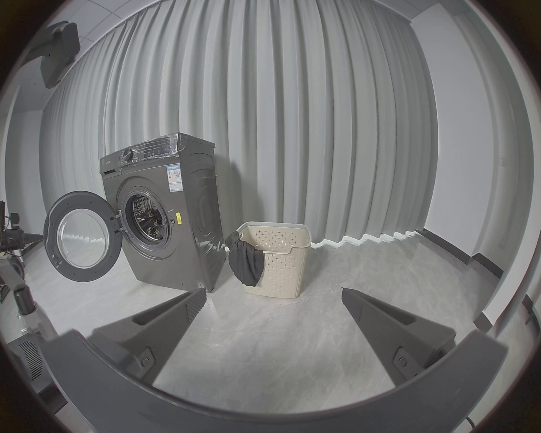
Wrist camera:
How wide is the black garment from the gripper's point of view?
19.9 centimeters.
camera to the black garment distance pls
63.8 centimeters.
